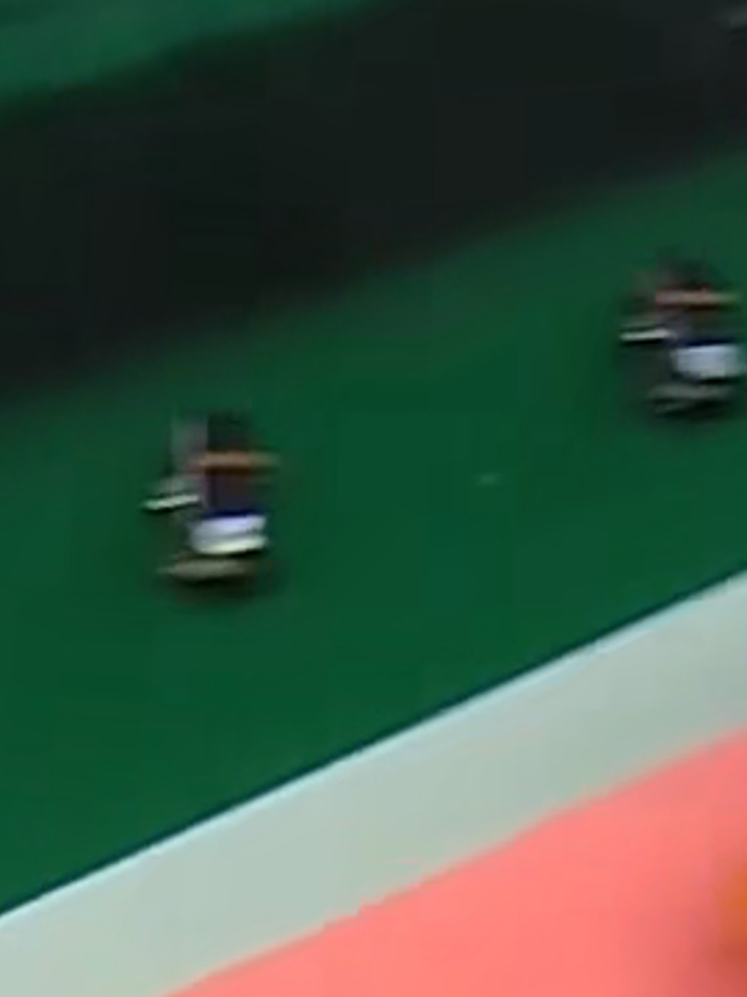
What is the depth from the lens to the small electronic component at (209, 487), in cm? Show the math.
Opposite edges: (208, 412), (208, 582)
Real span across the line of sight ≈ 4.1 cm
Apparent span = 582 - 412 = 170 px
Focal length ≈ 1860 px
Depth = focal length · real span / apparent span = 1860 · 4.1 / 170 = 44.9 cm
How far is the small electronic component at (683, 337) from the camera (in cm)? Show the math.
Opposite edges: (683, 257), (683, 416)
Real span across the line of sight ≈ 4.2 cm
Apparent span = 416 - 257 = 159 px
Depth = focal length · real span / apparent span = 1860 · 4.2 / 159 = 49.1 cm
